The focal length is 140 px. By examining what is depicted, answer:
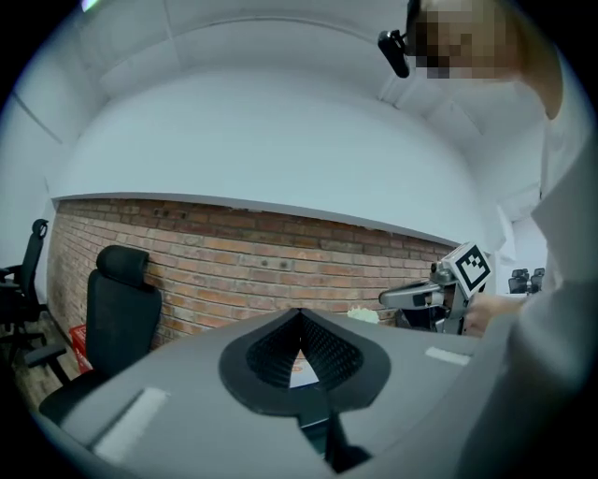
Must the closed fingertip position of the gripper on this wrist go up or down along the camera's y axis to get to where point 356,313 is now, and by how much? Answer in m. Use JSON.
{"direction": "down", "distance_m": 0.259}

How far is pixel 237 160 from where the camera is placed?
536mm

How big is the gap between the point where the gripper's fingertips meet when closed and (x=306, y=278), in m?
0.529

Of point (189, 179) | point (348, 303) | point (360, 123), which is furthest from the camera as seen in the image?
point (360, 123)

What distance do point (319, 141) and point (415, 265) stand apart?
928mm

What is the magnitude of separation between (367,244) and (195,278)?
0.858 meters

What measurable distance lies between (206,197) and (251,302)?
482 millimetres

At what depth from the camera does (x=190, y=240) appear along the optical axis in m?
0.566

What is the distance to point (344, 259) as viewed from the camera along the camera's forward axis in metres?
0.669

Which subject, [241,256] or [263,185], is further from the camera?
[241,256]

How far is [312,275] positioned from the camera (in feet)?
2.066

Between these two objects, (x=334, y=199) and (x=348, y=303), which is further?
(x=348, y=303)

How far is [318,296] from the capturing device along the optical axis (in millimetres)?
615

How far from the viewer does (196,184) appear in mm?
486

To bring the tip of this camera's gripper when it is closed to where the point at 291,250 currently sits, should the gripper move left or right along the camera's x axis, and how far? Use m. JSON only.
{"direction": "left", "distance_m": 0.037}

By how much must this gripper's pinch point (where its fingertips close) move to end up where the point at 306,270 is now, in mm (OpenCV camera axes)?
(31, 90, 520)

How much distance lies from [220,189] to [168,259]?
1.403 ft

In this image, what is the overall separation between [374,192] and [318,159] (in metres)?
0.312

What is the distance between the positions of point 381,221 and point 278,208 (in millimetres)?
466

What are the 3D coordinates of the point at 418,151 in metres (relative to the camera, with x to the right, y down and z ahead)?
(0.953, -0.703, 0.809)

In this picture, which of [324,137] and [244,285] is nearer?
[244,285]

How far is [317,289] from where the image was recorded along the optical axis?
2.034ft

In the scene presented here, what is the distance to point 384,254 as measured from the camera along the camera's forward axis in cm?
71.4

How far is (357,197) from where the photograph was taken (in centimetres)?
59.3

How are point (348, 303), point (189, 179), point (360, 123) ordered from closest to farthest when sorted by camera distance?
1. point (189, 179)
2. point (348, 303)
3. point (360, 123)

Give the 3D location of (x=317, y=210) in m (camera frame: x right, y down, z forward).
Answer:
(0.076, -0.117, 0.553)

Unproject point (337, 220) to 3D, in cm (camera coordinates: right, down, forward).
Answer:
(18.2, -8.8, 63.3)
